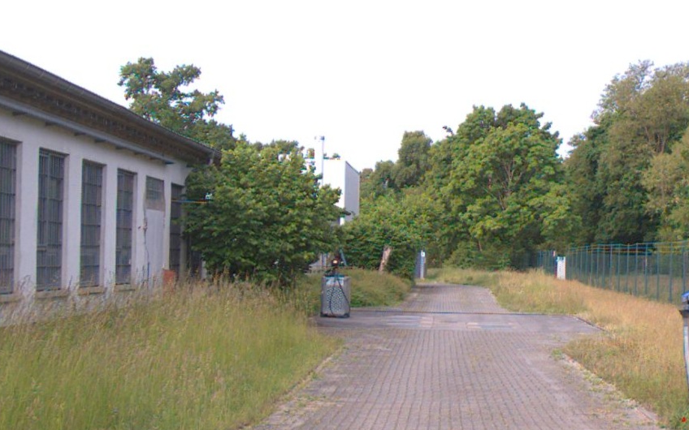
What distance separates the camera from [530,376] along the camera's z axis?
2003 centimetres

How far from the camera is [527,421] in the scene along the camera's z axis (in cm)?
1381

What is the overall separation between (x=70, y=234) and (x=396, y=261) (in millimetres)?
42508

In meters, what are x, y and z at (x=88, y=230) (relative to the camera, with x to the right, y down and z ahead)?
(-4.70, 0.29, 24.88)

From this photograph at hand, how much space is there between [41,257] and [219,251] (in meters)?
9.29

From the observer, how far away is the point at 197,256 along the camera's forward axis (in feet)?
116

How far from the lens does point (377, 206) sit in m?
77.1

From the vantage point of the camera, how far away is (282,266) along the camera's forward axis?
106ft

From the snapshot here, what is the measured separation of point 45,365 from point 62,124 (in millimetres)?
12500

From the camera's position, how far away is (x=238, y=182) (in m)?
32.4

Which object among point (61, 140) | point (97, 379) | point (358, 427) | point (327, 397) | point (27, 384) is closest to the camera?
point (27, 384)

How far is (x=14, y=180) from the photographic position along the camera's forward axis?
20.8 m

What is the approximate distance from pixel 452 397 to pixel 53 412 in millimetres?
8212

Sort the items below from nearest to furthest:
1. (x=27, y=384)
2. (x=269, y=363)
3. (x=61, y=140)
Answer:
(x=27, y=384), (x=269, y=363), (x=61, y=140)

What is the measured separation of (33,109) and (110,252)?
5437 millimetres

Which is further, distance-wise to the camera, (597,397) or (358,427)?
(597,397)

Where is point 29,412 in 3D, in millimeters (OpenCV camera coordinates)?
(-2070, 1252, 8938)

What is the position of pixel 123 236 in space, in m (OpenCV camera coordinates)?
(-4.48, 0.43, 27.42)

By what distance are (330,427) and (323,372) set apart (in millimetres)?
7028

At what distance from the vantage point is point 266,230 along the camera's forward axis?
103 feet

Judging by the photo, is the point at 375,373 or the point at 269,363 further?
the point at 375,373

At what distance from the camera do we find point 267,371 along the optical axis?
17345 millimetres
